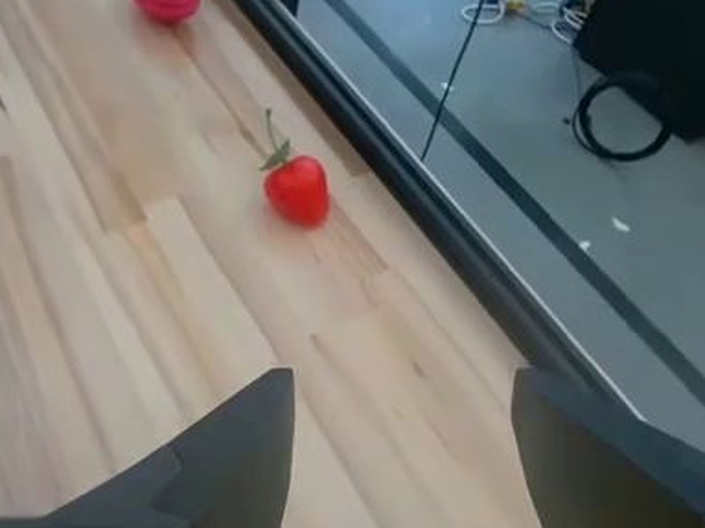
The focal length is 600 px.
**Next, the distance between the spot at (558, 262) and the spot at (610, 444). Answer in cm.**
165.5

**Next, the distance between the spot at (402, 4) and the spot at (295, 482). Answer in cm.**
232.0

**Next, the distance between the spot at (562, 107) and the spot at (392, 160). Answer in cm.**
188.7

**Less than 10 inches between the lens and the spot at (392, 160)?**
no

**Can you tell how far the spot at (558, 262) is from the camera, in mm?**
1640

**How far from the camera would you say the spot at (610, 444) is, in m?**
0.074

